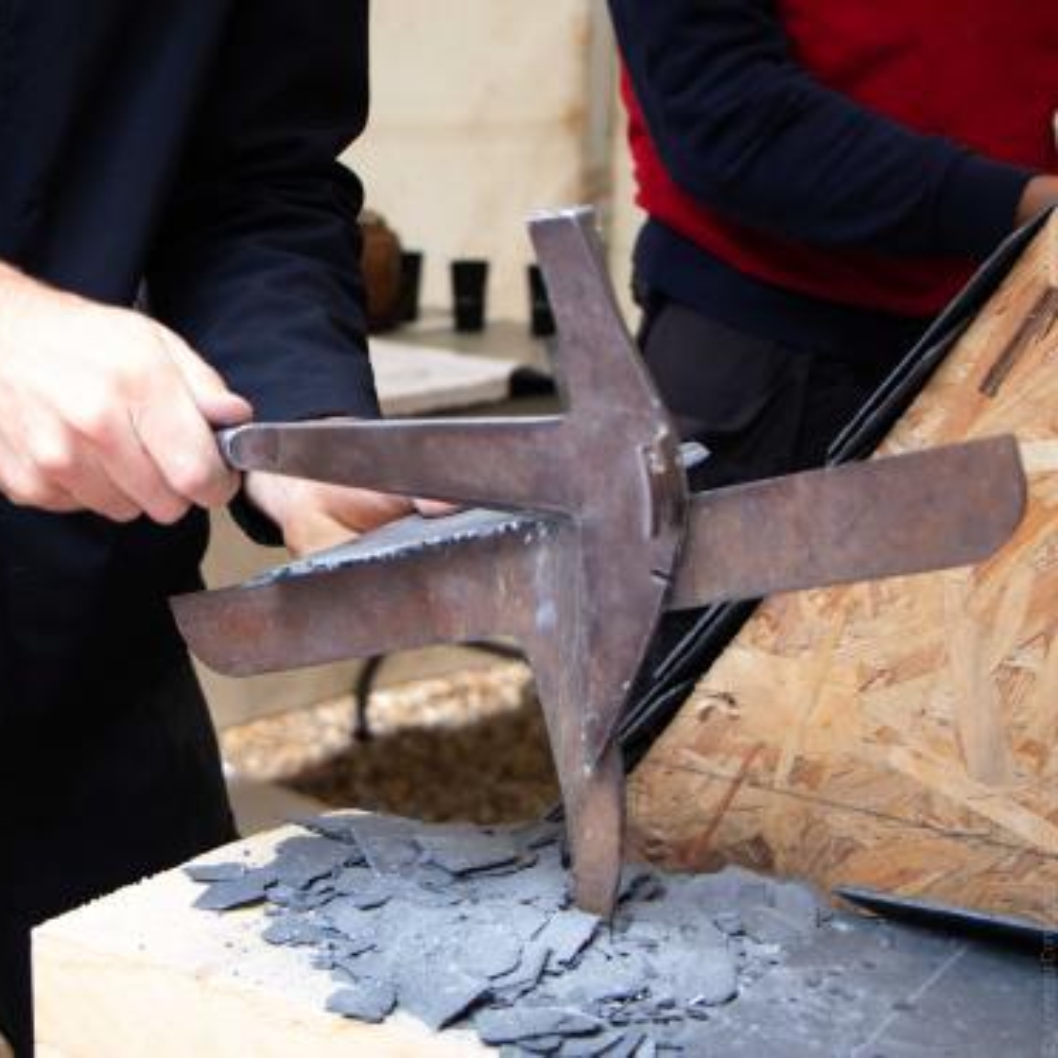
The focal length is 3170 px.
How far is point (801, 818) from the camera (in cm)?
150.7
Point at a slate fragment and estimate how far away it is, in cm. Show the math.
Location: (531, 1022)
Opposite edges: (475, 1025), (602, 1022)
Size in the image = sqrt((602 - 475)^2 + (1025 - 1022)^2) = 127 px
Physical size: about 5.2 cm
Depth = focal length * physical size / size in the image = 3170 * 5.2 / 127 = 129.8 cm
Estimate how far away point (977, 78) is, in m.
2.132
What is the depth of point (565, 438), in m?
1.322
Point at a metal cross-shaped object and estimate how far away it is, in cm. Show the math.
Location: (582, 543)
Opposite edges: (174, 602), (1016, 492)
Size in the image = sqrt((1016 - 174)^2 + (602 - 492)^2) = 849 px
Physical size: about 35.8 cm
Depth = focal length * physical size / size in the image = 3170 * 35.8 / 849 = 133.7 cm
